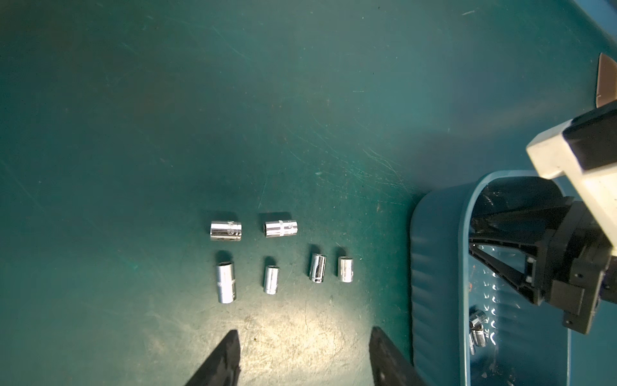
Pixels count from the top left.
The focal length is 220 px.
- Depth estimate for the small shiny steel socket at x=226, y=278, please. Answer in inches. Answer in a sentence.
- The small shiny steel socket at x=226, y=278 is at a depth of 5.9 inches.
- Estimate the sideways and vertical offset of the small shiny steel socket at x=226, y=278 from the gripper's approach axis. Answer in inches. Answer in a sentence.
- The alignment correction needed for the small shiny steel socket at x=226, y=278 in the gripper's own frame is 2.2 inches left and 1.0 inches down.
